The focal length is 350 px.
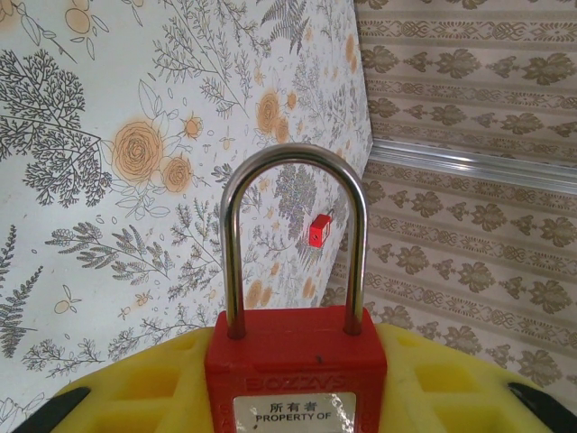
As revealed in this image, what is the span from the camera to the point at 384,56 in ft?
2.091

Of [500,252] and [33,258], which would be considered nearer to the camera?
[33,258]

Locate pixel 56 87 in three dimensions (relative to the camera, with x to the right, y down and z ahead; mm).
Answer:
(-117, -65, 173)

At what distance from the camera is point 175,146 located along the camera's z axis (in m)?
0.257

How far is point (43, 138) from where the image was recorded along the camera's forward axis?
6.81 inches

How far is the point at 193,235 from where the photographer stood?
11.86 inches

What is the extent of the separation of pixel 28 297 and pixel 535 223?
0.875m

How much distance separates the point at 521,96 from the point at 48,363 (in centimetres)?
74.7

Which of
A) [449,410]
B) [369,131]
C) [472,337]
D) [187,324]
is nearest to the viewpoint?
[449,410]

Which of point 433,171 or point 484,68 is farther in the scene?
point 433,171

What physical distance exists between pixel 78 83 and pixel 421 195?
787 mm

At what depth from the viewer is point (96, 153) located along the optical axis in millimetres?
201

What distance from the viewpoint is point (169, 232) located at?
0.895ft

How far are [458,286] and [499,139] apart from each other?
1.062ft

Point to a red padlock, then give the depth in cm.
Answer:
(295, 346), 7.8 cm

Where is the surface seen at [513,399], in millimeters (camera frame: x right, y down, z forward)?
(38, 31, 59)

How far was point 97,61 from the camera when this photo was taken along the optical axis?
0.189m

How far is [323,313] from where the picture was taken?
0.295 ft
